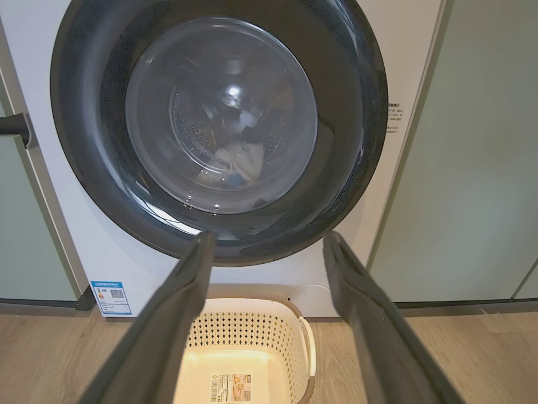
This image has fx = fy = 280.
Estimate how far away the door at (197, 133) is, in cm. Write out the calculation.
Actual size ≈ 46.8 cm
Edges: (58, 133), (384, 133)
Apparent size = 384 - 58 = 326 px
Distance = focal length * actual size / apparent size = 280 * 46.8 / 326 = 40.2 cm
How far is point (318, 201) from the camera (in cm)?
46.1
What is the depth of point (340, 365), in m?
0.601
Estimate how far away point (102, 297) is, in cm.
61.9
